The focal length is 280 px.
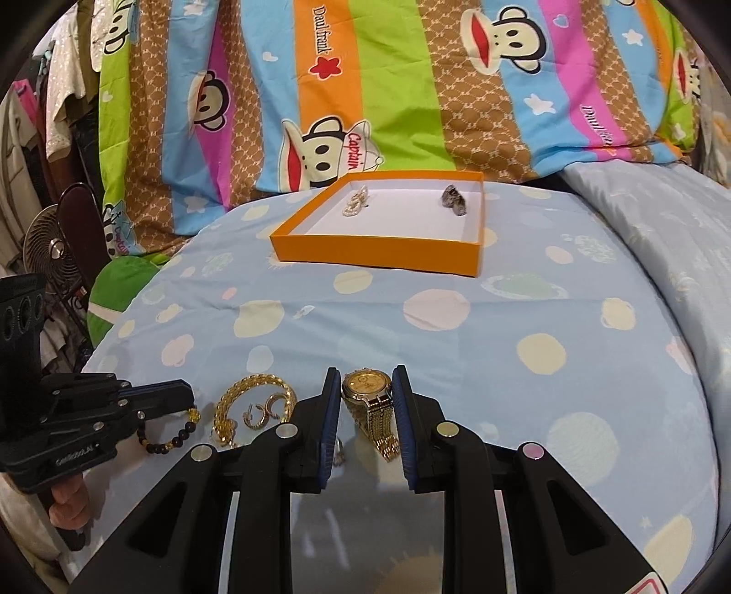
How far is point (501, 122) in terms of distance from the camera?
1.281 ft

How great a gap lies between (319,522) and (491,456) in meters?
0.097

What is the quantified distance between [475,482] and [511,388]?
0.106 meters

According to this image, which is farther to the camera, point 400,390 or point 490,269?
point 490,269

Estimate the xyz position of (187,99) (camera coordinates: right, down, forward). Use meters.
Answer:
(-0.424, -0.487, 0.423)

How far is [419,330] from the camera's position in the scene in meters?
0.193

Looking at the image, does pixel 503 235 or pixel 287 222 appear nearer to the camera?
pixel 503 235

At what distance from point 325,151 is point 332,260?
336 mm

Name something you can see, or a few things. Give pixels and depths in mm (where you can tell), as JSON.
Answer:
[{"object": "striped monkey-print quilt", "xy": [389, 92], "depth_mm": 427}, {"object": "fan", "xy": [50, 247]}, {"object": "gold watch", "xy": [367, 385], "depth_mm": 121}, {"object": "orange box", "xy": [379, 254], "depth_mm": 244}]

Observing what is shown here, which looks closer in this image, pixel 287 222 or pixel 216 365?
pixel 216 365

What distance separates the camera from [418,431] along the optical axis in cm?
8.1

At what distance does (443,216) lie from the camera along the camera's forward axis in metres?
0.313

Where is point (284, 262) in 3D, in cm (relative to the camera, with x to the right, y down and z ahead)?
(-9.1, -4.9, 29.7)

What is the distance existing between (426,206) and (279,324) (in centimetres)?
23.3

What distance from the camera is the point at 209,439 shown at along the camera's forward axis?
0.155 meters

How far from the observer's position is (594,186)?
26.5 centimetres

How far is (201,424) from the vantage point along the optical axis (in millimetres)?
164

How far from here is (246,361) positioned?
0.202 meters
